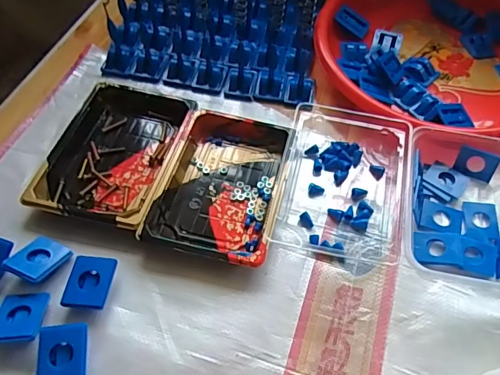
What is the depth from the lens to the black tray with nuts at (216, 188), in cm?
44.1
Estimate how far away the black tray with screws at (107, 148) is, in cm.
45.5
